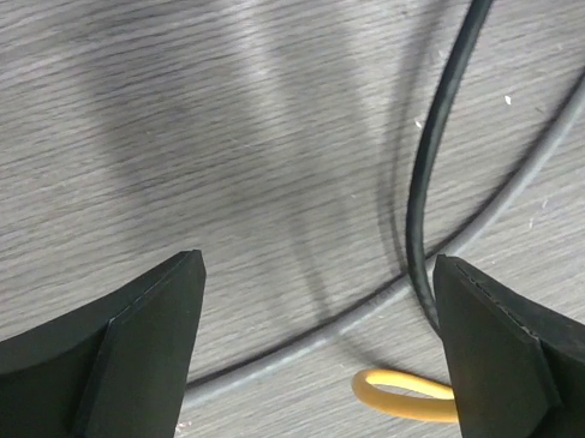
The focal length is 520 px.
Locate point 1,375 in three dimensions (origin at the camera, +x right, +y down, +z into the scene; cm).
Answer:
(-3.4, 1.8, 6.4)

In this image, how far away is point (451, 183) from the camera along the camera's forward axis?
0.185 metres

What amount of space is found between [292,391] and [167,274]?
10.8cm

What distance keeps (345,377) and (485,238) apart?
0.081 meters

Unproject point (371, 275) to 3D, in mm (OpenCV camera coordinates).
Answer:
(30, 21, 196)

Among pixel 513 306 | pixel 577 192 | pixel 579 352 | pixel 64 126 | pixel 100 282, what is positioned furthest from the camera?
pixel 577 192

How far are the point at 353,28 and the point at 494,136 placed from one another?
2.64 inches

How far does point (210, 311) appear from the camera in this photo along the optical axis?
18.6 centimetres

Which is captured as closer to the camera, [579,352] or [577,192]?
[579,352]

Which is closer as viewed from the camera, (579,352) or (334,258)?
(579,352)

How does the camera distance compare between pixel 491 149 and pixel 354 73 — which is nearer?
pixel 354 73

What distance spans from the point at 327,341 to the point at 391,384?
4.1cm

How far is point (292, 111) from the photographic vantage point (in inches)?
6.32

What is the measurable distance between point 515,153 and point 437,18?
0.061 meters

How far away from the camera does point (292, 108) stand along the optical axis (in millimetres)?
160

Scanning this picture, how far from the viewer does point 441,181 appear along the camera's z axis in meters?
0.185

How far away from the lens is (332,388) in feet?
0.712

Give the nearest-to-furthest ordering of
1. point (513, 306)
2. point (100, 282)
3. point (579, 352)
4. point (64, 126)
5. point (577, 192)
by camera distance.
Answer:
point (579, 352) < point (513, 306) < point (64, 126) < point (100, 282) < point (577, 192)

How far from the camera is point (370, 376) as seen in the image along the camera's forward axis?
0.712ft

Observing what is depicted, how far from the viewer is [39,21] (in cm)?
13.5

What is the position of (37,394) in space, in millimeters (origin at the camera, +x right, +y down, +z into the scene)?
(-32, 22, 68)

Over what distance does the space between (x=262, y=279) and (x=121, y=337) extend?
0.307ft

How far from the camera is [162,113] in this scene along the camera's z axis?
15.2cm
